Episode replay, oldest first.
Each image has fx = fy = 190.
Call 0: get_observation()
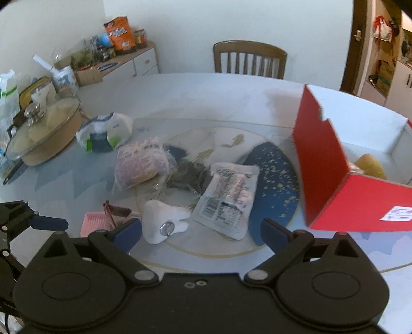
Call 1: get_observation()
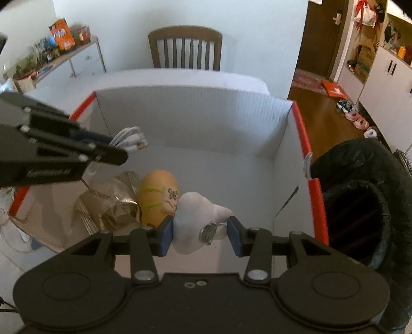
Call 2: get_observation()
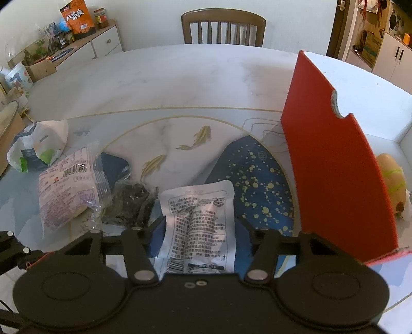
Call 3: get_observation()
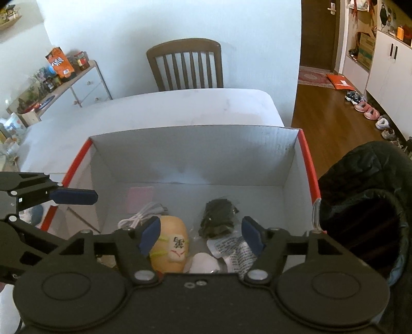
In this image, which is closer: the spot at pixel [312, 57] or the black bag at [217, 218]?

the black bag at [217, 218]

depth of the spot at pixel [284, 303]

~41 mm

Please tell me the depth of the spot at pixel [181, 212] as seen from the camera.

~270 mm

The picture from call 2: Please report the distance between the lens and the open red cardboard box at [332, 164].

~121 mm

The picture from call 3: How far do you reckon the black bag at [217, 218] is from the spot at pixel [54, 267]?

~199 mm

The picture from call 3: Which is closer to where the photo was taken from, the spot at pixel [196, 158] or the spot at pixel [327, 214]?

the spot at pixel [196, 158]

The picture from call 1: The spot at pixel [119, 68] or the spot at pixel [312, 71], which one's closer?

the spot at pixel [119, 68]

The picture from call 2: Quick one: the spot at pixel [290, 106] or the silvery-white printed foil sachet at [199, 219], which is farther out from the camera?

the spot at pixel [290, 106]

